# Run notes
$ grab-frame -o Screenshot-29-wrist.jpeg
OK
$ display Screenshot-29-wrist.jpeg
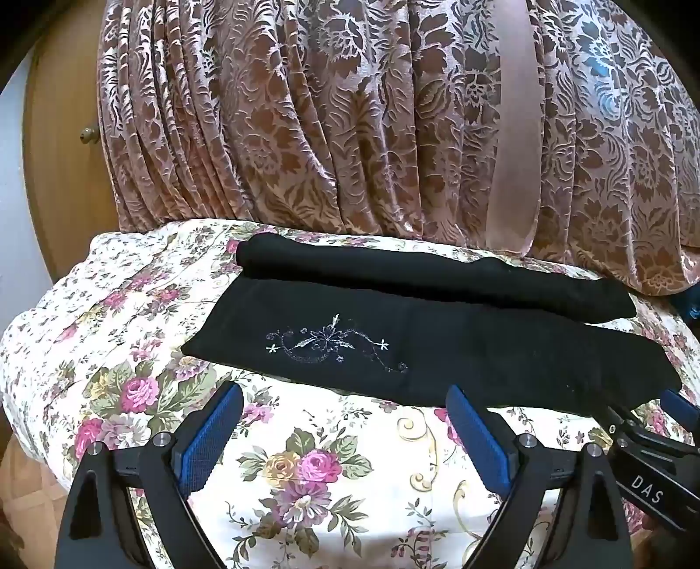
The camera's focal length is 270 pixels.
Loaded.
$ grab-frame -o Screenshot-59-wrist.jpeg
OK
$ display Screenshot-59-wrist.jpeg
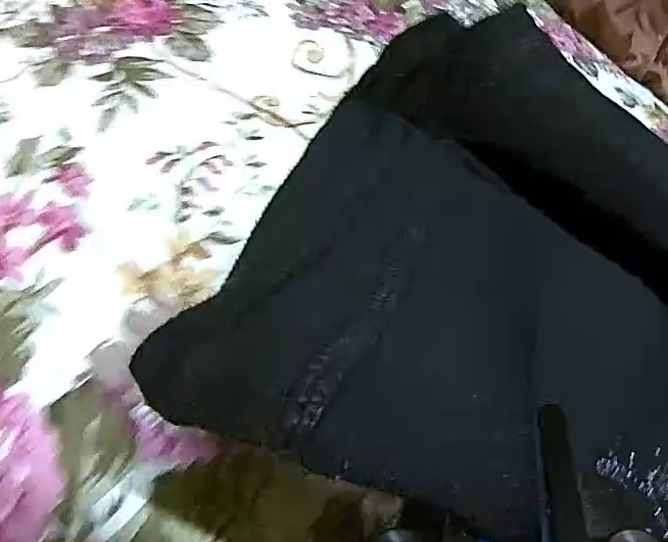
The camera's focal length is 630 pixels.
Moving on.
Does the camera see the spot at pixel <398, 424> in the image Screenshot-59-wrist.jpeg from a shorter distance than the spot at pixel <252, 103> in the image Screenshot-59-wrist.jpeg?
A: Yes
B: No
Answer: A
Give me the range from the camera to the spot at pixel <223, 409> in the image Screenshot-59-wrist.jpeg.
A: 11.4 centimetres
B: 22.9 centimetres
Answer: A
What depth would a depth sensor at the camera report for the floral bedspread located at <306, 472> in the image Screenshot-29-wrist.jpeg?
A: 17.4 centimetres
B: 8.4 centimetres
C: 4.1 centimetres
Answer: A
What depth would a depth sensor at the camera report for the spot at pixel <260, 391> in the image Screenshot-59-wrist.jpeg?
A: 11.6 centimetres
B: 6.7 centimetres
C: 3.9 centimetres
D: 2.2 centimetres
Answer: A
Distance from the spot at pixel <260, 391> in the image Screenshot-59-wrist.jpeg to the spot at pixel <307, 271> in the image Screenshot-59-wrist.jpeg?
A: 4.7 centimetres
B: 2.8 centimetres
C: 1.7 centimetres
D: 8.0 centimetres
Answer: B
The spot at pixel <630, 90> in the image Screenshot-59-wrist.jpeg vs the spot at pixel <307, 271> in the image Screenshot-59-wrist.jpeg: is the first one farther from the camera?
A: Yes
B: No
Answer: A
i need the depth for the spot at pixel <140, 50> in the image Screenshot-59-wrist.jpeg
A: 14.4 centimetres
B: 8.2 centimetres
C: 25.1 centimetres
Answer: C
